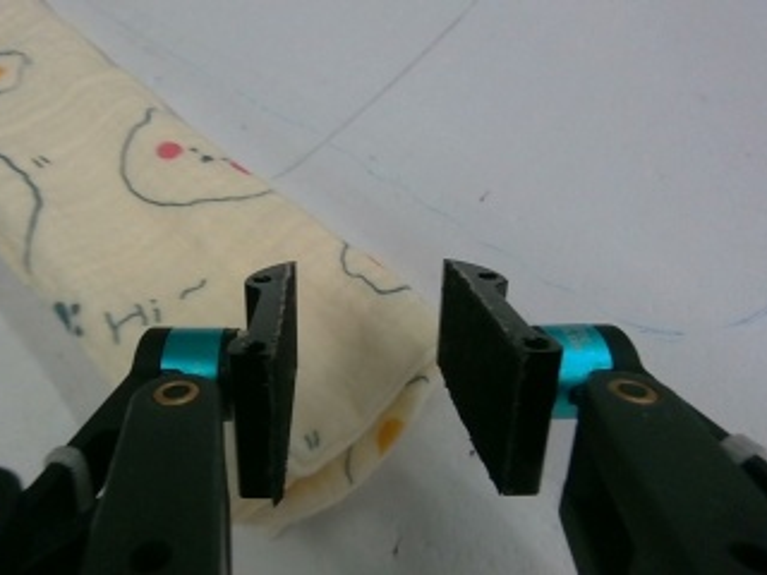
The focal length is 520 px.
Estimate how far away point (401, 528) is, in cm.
11.7
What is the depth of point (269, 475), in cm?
7.3
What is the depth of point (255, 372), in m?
0.07
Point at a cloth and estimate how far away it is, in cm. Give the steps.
Location: (130, 221)
Opposite edges: (39, 294), (206, 142)
Apparent size = √((206 - 39)² + (294 - 142)²) = 226 px
Real size ≈ 6.4 cm
Depth = focal length · real size / apparent size = 520 · 6.4 / 226 = 14.7 cm
